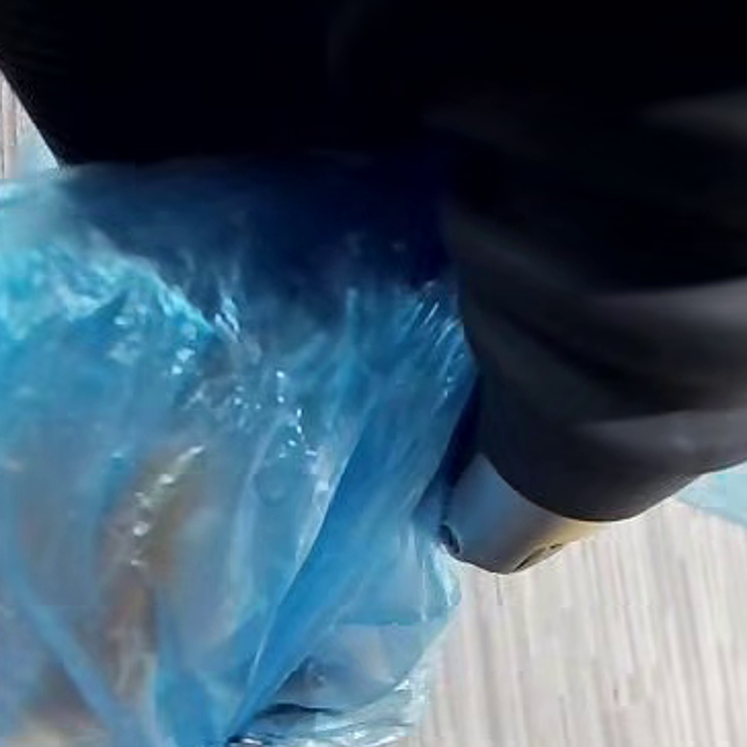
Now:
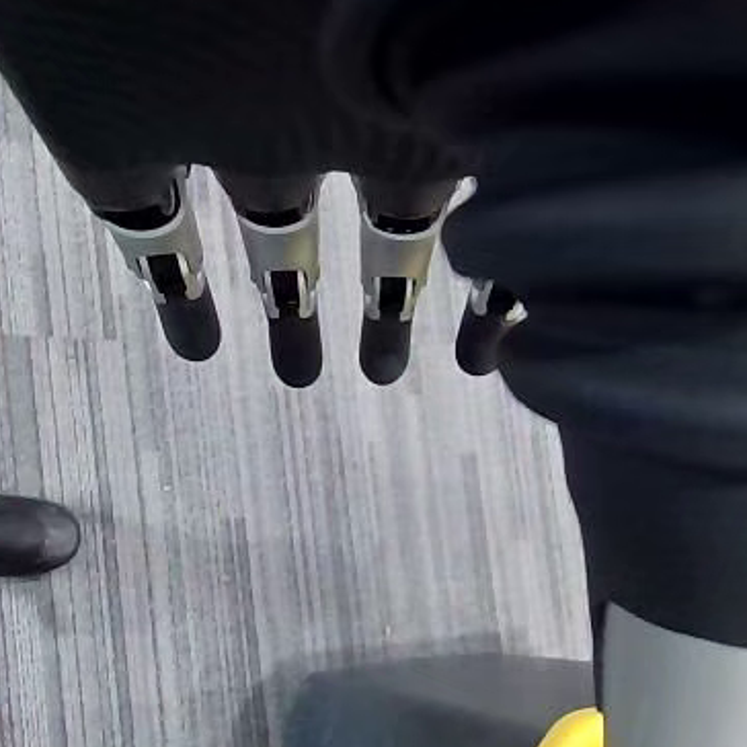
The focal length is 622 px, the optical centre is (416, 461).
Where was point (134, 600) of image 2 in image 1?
out of view
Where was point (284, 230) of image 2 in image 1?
moved
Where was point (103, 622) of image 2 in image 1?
out of view
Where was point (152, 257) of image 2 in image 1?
moved
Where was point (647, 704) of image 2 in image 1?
moved
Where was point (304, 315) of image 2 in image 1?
moved
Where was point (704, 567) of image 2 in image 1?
on the gripper
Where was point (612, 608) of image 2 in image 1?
on the gripper
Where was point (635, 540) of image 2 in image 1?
on the gripper
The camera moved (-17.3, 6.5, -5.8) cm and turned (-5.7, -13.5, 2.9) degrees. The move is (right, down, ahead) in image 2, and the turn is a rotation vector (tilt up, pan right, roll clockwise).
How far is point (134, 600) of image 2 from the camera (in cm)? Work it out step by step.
In image 1: out of view, so can't triangulate
Depth ≈ 57.9 cm
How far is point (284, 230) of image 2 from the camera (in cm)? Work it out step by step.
In image 1: it moved, so can't triangulate
Depth ≈ 13.3 cm
